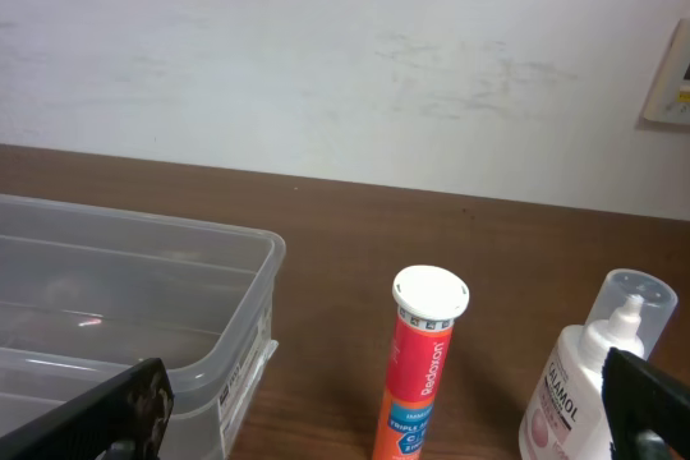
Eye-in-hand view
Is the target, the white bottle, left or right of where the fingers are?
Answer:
right
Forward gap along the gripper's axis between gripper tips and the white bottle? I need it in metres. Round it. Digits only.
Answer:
0.08
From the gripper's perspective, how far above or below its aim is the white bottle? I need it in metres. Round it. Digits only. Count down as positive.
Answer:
0.12
